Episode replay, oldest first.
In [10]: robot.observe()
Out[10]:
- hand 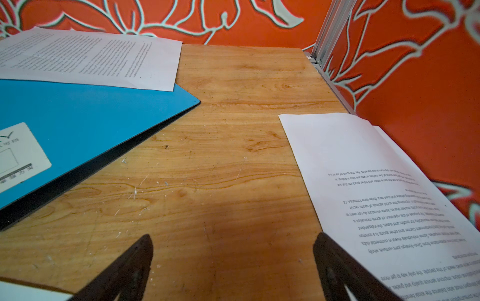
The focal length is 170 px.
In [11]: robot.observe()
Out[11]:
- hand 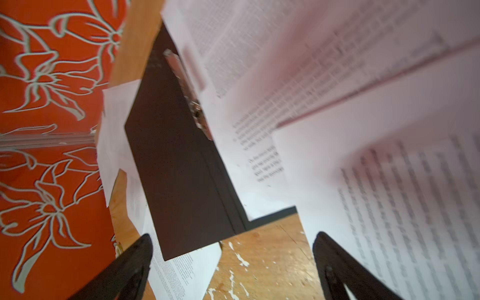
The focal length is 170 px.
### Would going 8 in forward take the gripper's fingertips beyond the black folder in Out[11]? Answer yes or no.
Yes

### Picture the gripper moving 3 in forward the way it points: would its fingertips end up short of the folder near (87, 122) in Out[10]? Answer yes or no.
Yes

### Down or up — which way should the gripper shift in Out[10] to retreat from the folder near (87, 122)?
down

